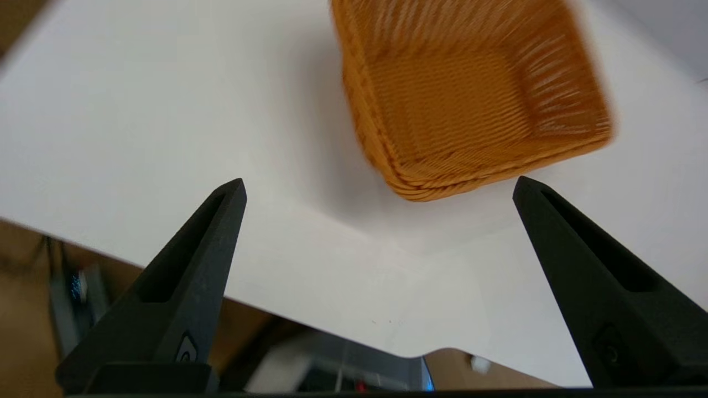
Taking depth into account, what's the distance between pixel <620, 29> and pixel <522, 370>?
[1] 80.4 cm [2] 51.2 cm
[2]

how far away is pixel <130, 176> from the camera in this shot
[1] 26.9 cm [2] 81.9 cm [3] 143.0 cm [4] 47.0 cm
[1]

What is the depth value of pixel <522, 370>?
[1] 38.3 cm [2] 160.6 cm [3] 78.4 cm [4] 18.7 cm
[1]

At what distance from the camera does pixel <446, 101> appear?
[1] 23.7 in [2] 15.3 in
[2]

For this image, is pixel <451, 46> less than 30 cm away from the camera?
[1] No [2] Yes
[1]

